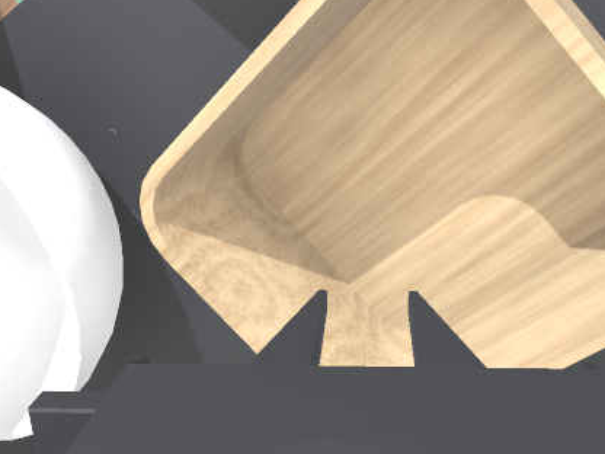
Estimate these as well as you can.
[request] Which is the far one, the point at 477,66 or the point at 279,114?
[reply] point at 279,114
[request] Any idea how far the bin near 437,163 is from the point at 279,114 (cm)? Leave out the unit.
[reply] 5.6
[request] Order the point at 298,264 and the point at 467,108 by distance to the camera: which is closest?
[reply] point at 467,108
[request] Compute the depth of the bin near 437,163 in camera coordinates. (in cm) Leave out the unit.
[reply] 19.3
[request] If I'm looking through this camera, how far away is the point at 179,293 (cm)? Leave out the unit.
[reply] 26.5
